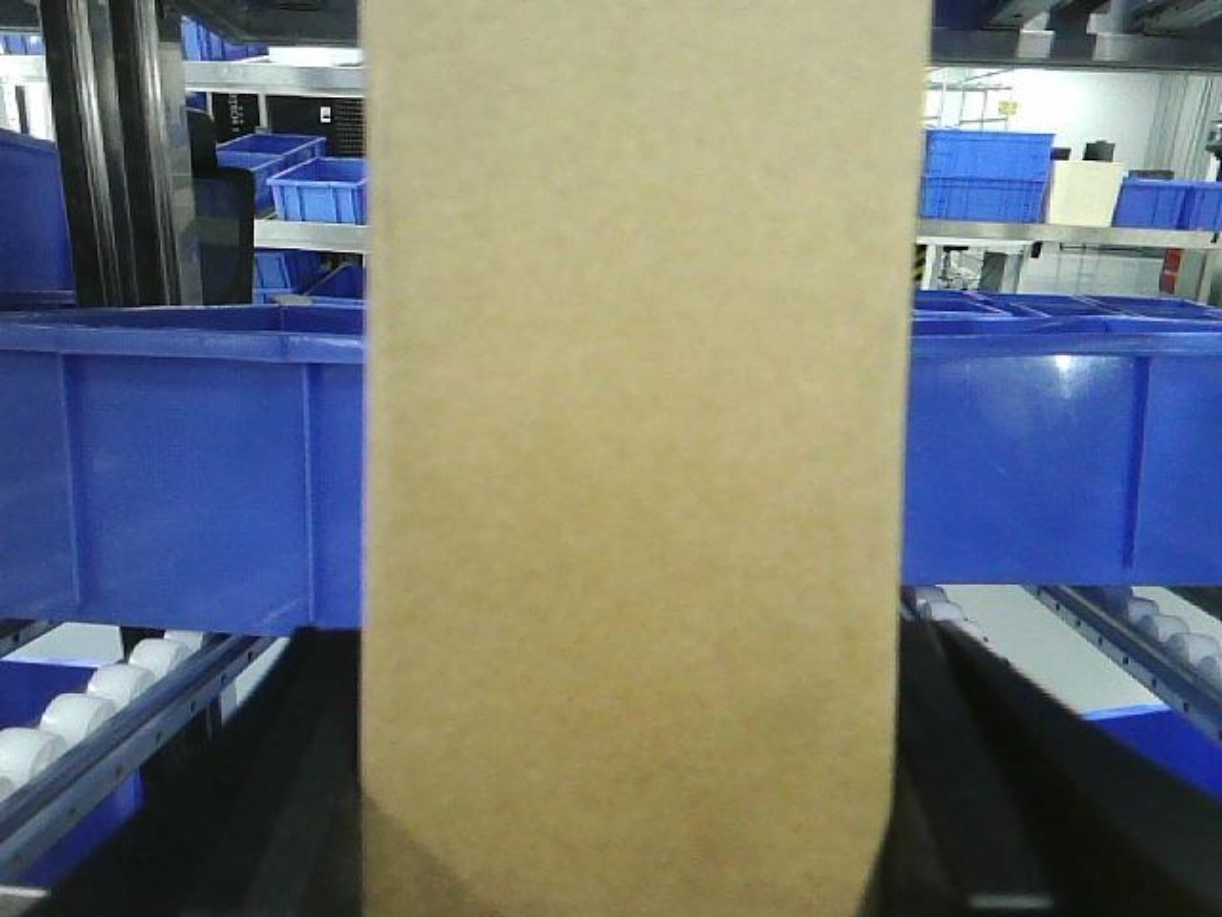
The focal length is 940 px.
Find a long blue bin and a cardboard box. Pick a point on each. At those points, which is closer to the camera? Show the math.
Long blue bin: at (172, 476), depth: about 52.5 cm
Cardboard box: at (638, 421), depth: about 8.2 cm
Compare the depths: 8.2 < 52.5
Answer: cardboard box
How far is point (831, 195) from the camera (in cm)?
8.0
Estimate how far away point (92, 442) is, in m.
0.522
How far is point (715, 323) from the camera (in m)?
0.081
